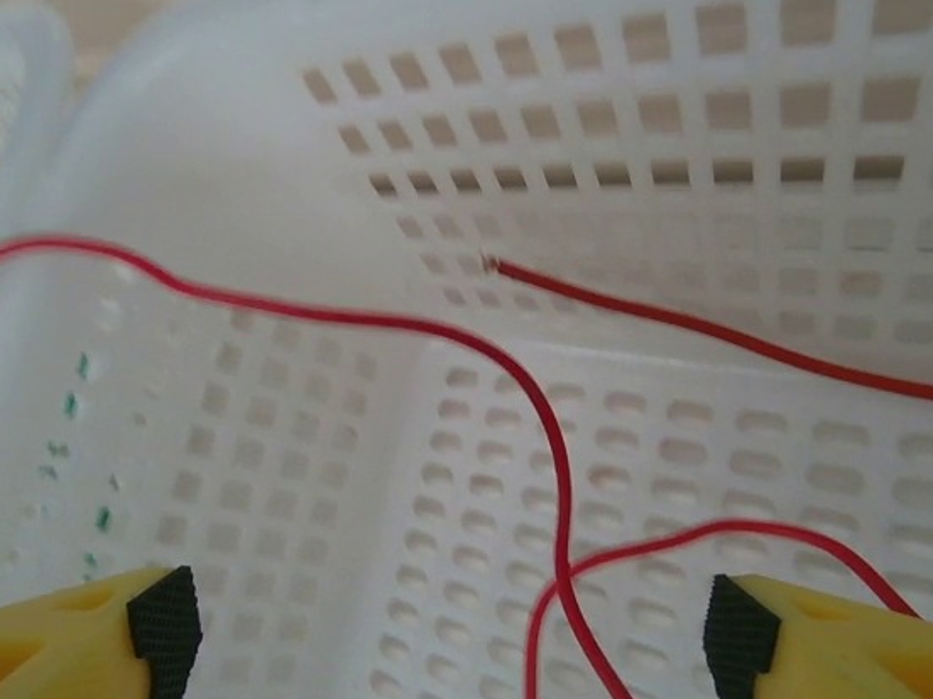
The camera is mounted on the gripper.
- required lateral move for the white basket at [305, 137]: left
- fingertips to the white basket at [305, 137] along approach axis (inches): 3.1
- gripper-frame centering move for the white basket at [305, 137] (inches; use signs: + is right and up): -1.2, 2.0
